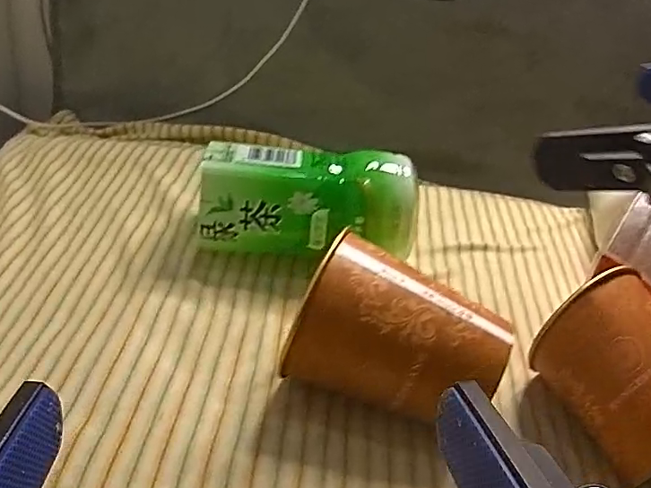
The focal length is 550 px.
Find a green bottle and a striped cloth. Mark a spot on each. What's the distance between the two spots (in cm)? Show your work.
Green bottle: pixel (305, 207), depth: about 28.7 cm
Striped cloth: pixel (170, 449), depth: about 20.8 cm
Gap in the image plane: about 11.7 cm
Depth gap = 28.7 - 20.8 = 7.9 cm
Total distance = sqrt(gap in the image plane^2 + depth gap^2) = sqrt(11.7^2 + 7.9^2) = 14.1 cm
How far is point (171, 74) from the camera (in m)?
0.453
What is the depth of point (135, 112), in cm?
47.8
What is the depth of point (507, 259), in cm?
32.9
